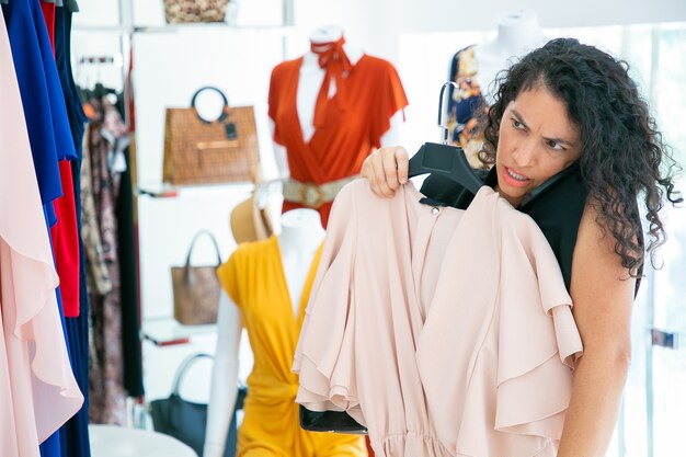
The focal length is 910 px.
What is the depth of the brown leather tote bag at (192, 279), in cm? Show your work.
Endpoints: (200, 230), (194, 325)
Real span: about 36.9 cm
Span in pixels = sqrt((200 - 194)^2 + (325 - 230)^2) = 95 px
Depth = focal length * real span / span in pixels = 910 * 36.9 / 95 = 353.5 cm
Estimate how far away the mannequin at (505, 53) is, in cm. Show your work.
Endpoints: (536, 15), (476, 79)
Real span: about 29.5 cm
Span in pixels = sqrt((536 - 476)^2 + (79 - 15)^2) = 88 px
Depth = focal length * real span / span in pixels = 910 * 29.5 / 88 = 305.1 cm
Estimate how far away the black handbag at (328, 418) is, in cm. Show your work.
Endpoints: (299, 419), (366, 428)
Real span: about 13.1 cm
Span in pixels = sqrt((366 - 299)^2 + (428 - 419)^2) = 68 px
Depth = focal length * real span / span in pixels = 910 * 13.1 / 68 = 175.3 cm
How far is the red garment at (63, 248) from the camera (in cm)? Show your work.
Endpoints: (59, 161), (71, 317)
Real span: about 35.6 cm
Span in pixels = sqrt((71 - 59)^2 + (317 - 161)^2) = 156 px
Depth = focal length * real span / span in pixels = 910 * 35.6 / 156 = 207.7 cm
